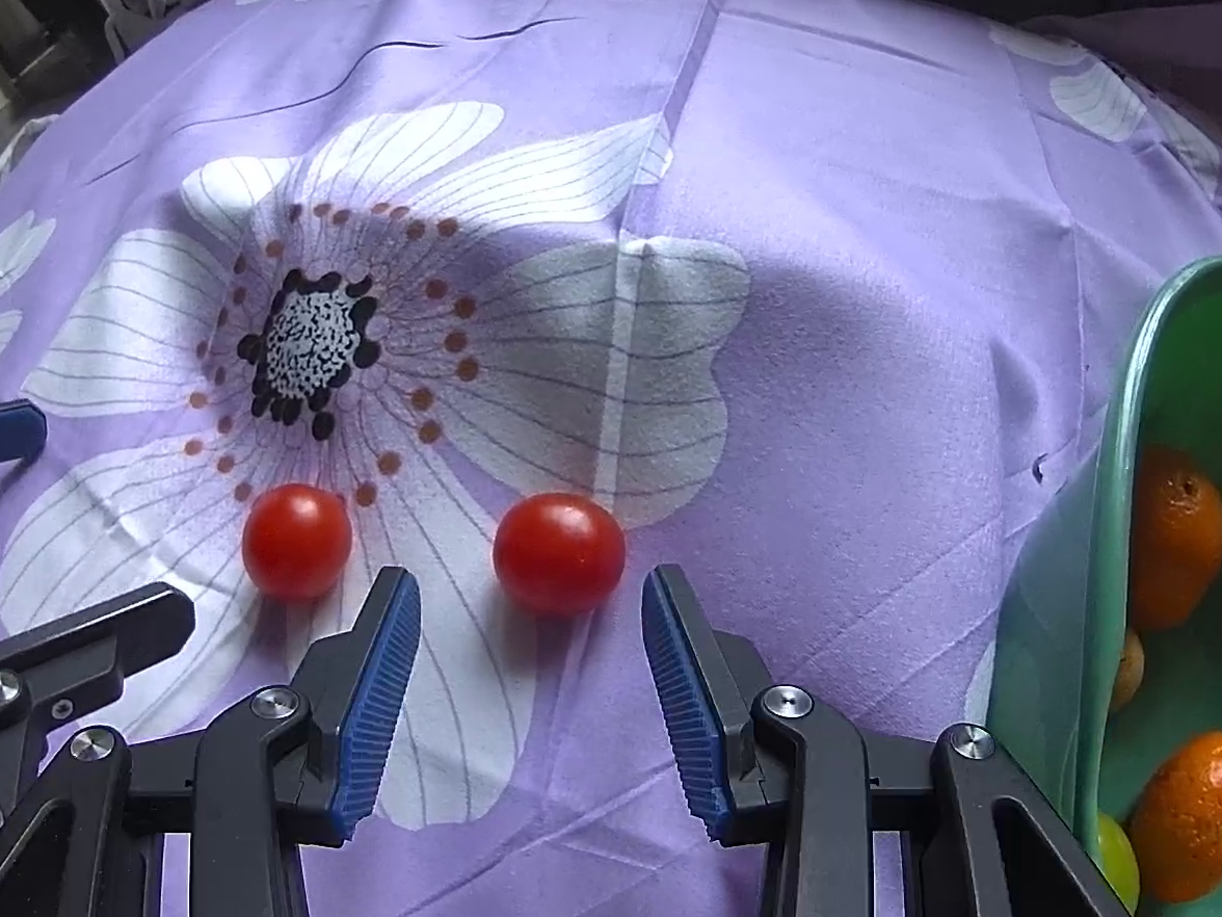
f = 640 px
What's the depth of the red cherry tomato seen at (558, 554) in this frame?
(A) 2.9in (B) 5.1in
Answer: B
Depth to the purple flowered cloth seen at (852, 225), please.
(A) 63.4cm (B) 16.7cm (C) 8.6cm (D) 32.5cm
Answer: B
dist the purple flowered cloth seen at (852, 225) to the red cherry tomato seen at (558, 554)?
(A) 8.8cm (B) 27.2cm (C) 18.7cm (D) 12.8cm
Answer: D
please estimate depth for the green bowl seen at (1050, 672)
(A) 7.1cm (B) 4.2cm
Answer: A
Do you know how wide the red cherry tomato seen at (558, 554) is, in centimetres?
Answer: 2.9cm
